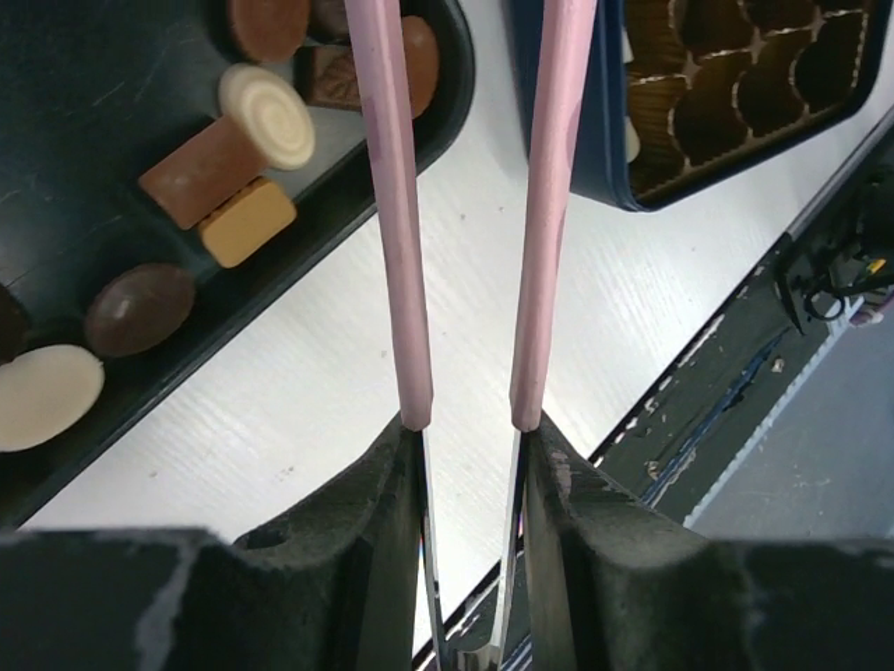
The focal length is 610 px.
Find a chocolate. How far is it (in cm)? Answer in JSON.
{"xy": [138, 311], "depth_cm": 19.5}
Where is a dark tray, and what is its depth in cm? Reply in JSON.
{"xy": [45, 94], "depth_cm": 18.1}
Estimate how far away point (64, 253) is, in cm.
19.5
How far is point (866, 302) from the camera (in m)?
0.496
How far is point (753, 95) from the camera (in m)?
0.289
